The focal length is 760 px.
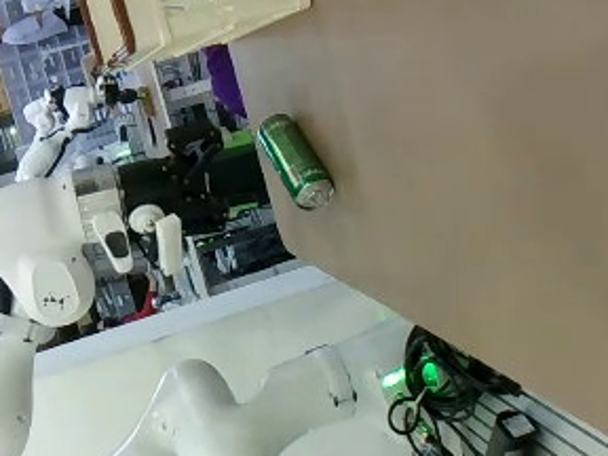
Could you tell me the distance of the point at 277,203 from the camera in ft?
3.965

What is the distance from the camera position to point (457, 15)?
1.801 feet

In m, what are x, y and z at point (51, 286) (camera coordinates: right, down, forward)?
(-0.295, 0.065, 0.853)

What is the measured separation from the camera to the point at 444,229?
677 millimetres

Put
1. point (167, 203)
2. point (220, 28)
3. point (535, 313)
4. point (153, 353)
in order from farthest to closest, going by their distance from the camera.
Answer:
point (153, 353)
point (167, 203)
point (220, 28)
point (535, 313)

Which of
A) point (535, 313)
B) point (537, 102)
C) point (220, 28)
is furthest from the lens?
point (220, 28)

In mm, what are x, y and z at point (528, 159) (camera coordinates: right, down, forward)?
(159, -50, 522)

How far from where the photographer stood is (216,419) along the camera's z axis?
97.3 centimetres

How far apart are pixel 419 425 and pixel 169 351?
3.324 feet

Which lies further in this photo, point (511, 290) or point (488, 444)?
point (488, 444)

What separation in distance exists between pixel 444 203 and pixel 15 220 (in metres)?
0.486

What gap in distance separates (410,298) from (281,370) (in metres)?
0.316

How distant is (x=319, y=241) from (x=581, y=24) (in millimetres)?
654

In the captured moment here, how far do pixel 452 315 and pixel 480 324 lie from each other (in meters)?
0.057

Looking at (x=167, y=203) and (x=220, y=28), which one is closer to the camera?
(x=220, y=28)

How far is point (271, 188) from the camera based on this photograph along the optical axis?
1.217 meters

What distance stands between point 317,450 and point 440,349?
1.223 meters

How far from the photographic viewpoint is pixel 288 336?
1993 mm

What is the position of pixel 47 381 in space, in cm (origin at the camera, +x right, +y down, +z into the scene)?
(-64.9, 38.3, 181.9)

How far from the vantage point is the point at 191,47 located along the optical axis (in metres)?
0.800

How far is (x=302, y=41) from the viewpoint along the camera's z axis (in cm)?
86.7

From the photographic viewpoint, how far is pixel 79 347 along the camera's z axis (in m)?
1.953

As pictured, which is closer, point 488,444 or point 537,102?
point 537,102
